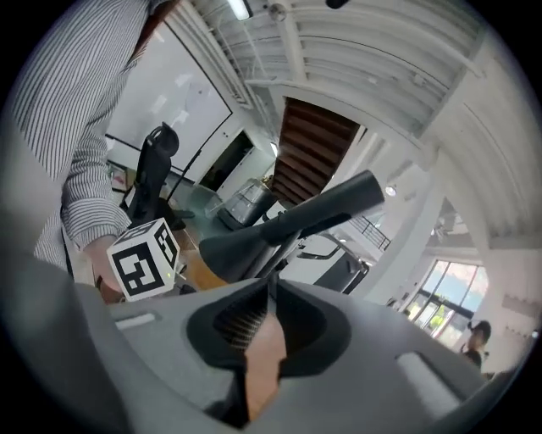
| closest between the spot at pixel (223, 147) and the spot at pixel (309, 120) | spot at pixel (309, 120) |
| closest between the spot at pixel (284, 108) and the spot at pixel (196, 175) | spot at pixel (284, 108) |
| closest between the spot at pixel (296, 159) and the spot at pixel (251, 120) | spot at pixel (296, 159) |
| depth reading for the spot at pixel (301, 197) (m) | 2.93 |
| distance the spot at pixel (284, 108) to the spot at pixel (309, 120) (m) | 0.52 |
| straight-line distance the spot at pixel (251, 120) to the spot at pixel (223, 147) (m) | 1.09 |
